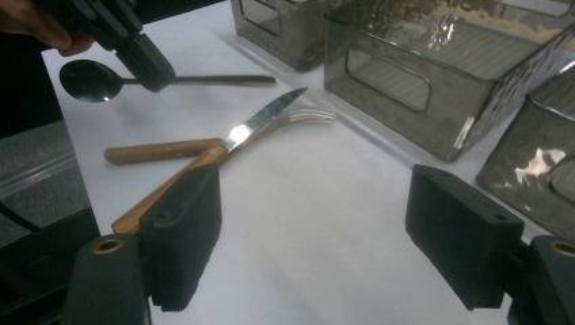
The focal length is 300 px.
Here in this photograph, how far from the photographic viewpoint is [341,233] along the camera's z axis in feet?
0.657

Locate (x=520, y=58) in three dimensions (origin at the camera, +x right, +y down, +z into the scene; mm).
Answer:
(263, -117, 330)

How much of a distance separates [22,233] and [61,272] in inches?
37.71

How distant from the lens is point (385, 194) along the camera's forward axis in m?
0.221

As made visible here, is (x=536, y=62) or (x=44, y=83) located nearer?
(x=536, y=62)

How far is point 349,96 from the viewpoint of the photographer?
0.287 meters

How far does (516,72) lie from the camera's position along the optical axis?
0.637 ft

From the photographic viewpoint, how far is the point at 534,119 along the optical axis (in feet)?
0.549

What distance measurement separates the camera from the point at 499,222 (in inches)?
2.57

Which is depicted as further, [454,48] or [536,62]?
[454,48]

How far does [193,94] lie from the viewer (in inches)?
12.68

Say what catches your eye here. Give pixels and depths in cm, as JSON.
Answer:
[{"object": "spoon", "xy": [91, 80], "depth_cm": 24.8}]

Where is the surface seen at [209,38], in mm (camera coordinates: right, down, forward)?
(-109, -174, 411)

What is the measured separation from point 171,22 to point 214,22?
0.069 metres

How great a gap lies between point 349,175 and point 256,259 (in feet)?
0.318

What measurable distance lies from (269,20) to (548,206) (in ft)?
1.001

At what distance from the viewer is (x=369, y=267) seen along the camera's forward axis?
18.4cm

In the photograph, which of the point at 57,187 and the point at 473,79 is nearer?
the point at 473,79
